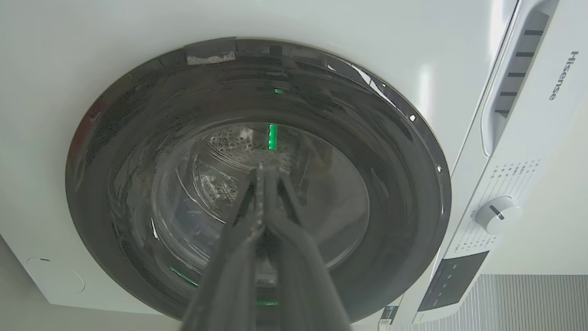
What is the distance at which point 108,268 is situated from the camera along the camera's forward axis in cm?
45.0

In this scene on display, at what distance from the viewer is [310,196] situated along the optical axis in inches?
17.97

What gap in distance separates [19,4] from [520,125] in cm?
57.2

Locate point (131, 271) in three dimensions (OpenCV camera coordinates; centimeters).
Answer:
(-23.9, 15.6, 46.0)

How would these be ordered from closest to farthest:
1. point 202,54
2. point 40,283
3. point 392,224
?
point 202,54
point 392,224
point 40,283

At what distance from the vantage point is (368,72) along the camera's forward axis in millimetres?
313

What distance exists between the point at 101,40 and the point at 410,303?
63.0 centimetres

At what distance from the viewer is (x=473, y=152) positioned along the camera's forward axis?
412 millimetres

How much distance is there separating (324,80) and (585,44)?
27.7 cm

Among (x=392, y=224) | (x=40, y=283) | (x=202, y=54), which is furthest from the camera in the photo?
(x=40, y=283)

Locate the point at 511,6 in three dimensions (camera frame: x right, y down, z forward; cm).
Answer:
(20.1, -14.7, 29.9)

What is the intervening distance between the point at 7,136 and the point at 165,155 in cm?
22.1

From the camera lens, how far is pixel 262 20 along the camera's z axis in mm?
301

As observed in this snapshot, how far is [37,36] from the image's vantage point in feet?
1.039

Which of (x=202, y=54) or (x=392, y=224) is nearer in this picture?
(x=202, y=54)

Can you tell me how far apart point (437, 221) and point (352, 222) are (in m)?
0.109

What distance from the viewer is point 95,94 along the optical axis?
1.145ft

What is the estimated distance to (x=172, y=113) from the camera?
0.332m

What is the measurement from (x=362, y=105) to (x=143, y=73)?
21.9cm

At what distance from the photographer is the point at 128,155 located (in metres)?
0.366

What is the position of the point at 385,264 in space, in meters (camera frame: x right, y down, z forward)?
(0.127, 0.136, 0.456)

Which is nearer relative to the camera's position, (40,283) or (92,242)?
(92,242)

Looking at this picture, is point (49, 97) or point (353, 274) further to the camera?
point (353, 274)
